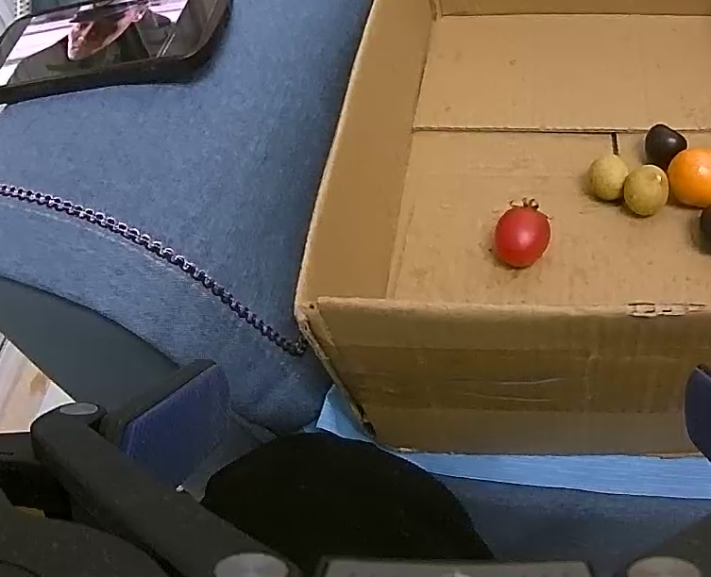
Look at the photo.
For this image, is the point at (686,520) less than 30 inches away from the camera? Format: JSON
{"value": true}
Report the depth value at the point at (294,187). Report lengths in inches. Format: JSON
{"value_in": 14.8}
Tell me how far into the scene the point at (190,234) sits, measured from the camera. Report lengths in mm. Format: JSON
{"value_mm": 319}
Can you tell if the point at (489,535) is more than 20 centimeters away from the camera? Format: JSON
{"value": true}
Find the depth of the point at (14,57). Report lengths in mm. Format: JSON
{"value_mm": 371}
